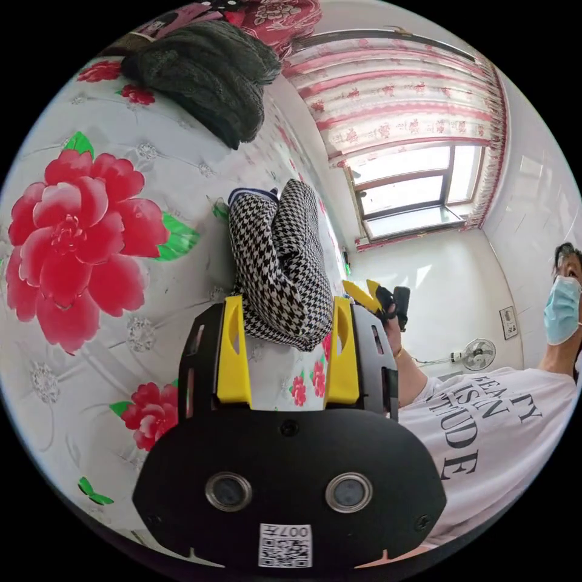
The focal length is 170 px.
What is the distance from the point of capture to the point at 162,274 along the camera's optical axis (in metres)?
0.152

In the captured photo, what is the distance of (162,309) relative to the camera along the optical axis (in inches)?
5.74

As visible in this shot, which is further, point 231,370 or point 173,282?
point 173,282

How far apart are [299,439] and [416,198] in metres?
2.676

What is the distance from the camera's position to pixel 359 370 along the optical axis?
0.072 m

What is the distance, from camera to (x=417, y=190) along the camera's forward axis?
1.564m

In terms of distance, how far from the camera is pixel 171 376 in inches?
5.38

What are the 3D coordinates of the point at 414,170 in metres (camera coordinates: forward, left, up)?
(1.311, -1.360, 1.422)

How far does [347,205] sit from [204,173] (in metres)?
1.976

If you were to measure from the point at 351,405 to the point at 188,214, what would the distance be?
266 millimetres

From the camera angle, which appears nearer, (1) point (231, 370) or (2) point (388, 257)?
(1) point (231, 370)

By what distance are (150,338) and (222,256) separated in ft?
0.508

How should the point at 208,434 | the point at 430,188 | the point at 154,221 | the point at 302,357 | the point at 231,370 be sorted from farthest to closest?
the point at 430,188 > the point at 302,357 > the point at 154,221 > the point at 231,370 > the point at 208,434

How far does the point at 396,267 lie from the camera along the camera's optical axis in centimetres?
210.5

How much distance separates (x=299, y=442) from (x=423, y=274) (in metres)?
2.577

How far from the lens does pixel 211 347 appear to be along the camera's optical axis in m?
0.078

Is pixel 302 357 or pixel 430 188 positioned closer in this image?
pixel 302 357

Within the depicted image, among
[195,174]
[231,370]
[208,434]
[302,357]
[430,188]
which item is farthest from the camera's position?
[430,188]

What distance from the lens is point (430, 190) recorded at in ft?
4.945

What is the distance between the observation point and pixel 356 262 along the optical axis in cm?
243.1

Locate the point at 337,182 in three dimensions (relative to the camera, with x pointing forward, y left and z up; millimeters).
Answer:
(1532, -459, 1210)

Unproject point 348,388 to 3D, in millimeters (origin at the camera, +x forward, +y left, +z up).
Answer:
(65, -24, -39)

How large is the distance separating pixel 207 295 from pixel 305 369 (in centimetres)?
33.9
